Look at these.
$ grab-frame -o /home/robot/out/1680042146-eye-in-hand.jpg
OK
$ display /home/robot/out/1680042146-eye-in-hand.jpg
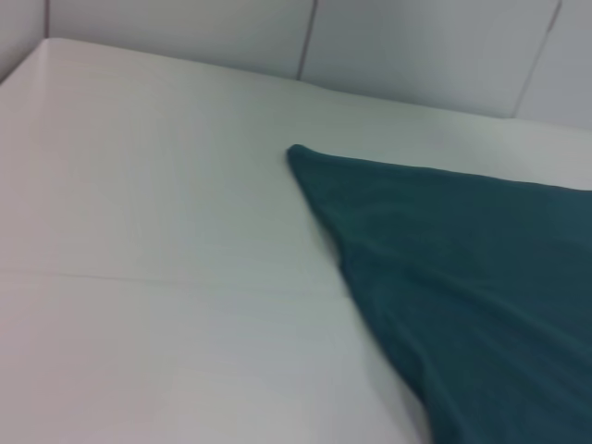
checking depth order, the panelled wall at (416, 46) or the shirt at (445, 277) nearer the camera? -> the shirt
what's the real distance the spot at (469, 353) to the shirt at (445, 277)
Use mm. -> 92 mm
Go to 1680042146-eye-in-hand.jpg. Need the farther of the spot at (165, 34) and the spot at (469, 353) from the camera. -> the spot at (165, 34)
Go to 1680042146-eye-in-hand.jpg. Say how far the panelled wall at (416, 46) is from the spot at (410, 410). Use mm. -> 727 mm
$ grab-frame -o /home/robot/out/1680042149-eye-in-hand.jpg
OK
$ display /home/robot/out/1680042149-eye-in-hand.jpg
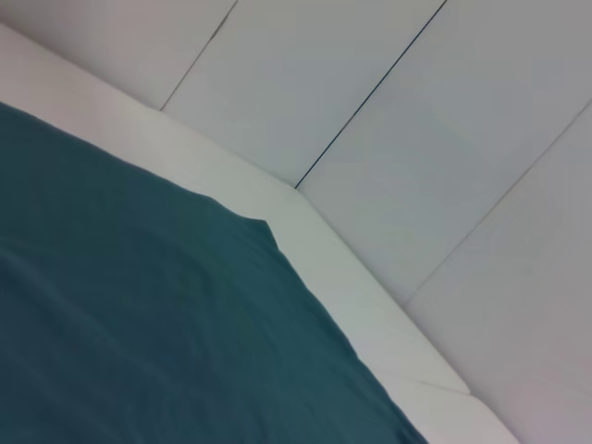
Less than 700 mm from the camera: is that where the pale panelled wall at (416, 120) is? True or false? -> false
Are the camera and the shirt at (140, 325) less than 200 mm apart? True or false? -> false
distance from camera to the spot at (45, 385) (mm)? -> 303 mm
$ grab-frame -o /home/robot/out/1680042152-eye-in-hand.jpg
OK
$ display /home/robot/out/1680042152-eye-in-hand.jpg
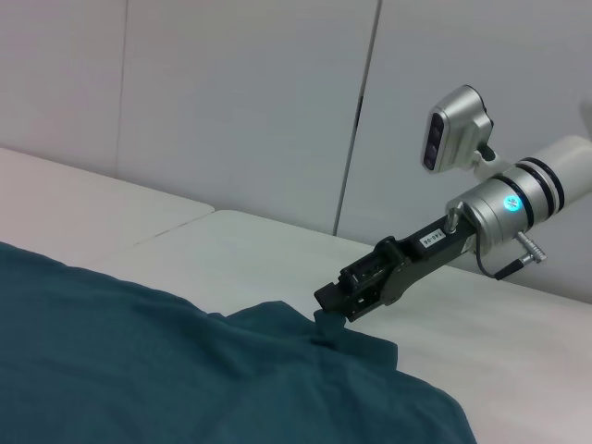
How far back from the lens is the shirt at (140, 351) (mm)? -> 446 mm
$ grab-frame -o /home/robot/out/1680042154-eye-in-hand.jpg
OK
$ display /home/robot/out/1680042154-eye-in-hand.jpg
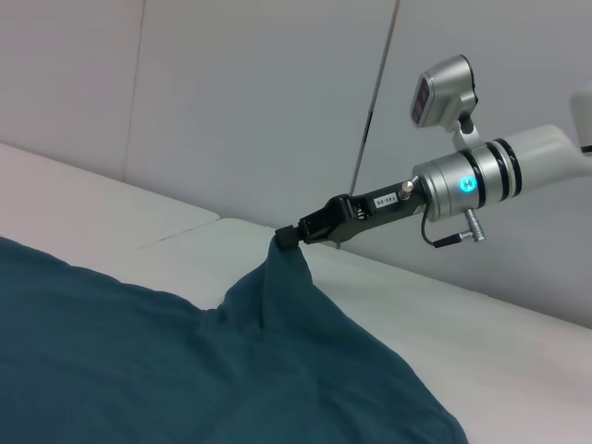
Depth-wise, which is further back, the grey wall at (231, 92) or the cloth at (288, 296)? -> the grey wall
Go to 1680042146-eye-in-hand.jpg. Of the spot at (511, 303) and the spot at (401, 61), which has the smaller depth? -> the spot at (511, 303)
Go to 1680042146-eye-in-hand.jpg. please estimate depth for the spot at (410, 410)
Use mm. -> 322 mm
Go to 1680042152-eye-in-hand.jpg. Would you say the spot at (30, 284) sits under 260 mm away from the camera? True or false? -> false
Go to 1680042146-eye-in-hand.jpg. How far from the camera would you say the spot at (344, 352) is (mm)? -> 353 mm
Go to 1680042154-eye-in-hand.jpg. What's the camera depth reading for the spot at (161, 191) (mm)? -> 933 mm
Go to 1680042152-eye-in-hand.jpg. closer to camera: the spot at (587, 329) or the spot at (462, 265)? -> the spot at (587, 329)
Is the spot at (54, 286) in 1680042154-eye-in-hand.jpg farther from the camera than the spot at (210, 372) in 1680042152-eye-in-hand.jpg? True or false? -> true
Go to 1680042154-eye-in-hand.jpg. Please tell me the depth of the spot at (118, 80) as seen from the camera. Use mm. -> 918 mm
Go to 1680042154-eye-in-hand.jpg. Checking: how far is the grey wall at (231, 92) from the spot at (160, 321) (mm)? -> 464 mm
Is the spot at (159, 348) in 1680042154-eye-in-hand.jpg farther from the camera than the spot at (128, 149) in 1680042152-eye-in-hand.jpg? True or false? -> false
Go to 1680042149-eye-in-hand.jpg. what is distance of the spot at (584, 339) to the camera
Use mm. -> 831 mm
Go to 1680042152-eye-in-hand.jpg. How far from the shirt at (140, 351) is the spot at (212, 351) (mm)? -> 56 mm
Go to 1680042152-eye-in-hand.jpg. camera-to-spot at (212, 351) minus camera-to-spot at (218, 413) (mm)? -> 65 mm
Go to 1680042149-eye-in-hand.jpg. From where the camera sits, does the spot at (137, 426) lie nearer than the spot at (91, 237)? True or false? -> true
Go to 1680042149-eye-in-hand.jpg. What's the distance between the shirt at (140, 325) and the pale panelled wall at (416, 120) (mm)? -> 854 mm
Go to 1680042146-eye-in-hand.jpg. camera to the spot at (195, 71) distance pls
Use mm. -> 831 mm
